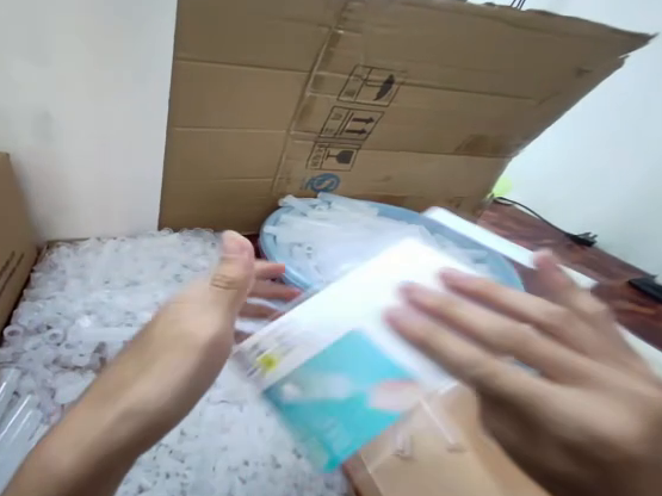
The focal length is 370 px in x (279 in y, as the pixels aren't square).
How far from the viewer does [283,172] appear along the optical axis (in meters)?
0.596

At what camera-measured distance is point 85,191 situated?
0.425 metres

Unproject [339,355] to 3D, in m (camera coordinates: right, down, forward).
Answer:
(0.002, 0.074, 0.214)

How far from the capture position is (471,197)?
0.809 m

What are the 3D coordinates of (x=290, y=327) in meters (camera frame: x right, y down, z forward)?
(-0.024, 0.060, 0.222)

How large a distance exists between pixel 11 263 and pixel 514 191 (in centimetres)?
113.2

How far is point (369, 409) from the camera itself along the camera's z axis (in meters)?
0.201

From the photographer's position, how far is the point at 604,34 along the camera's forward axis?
55.2cm

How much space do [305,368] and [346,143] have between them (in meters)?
0.492

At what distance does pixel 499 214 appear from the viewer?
104.6cm

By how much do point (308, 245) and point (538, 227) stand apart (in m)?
0.709

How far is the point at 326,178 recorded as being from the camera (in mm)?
635

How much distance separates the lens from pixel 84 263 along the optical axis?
0.397 meters

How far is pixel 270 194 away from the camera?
61.5cm

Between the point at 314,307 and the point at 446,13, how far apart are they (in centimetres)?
49.2

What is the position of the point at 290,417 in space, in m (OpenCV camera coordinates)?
(-0.022, 0.109, 0.196)
